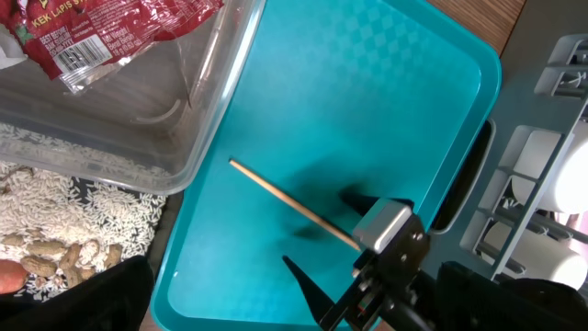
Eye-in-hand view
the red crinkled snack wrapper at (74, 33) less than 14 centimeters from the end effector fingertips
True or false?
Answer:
False
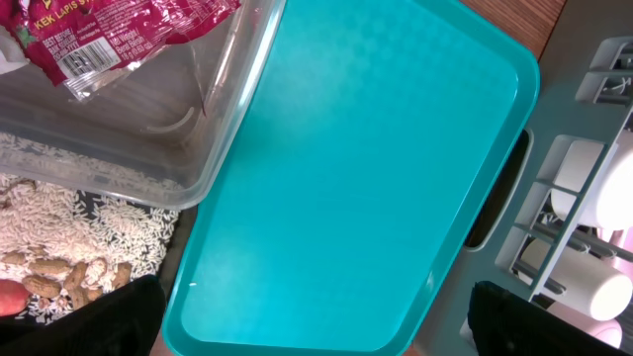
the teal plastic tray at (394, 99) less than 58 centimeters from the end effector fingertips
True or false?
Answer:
True
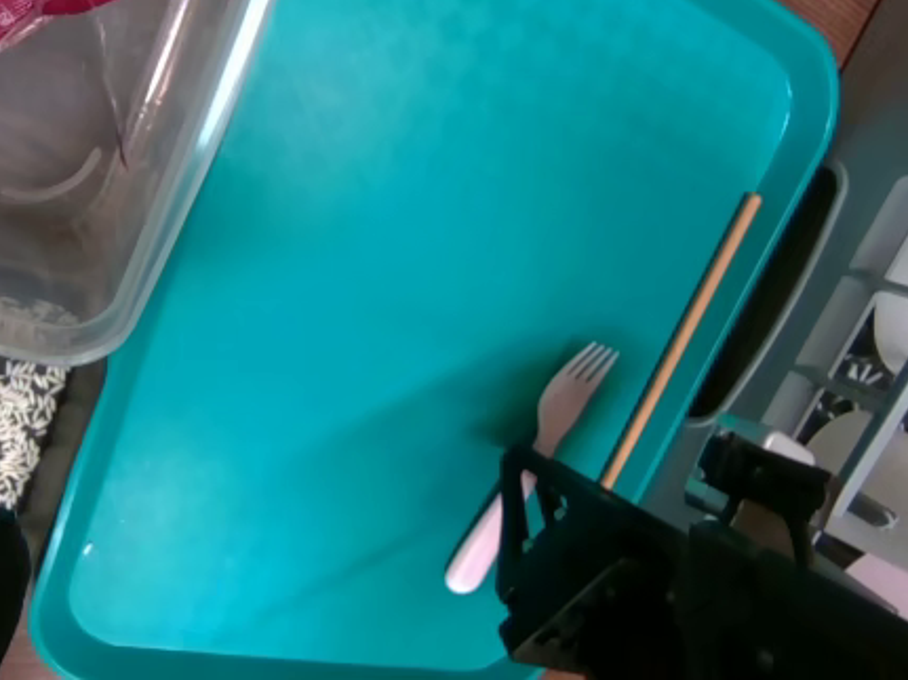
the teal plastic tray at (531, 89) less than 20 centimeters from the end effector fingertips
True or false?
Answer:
False
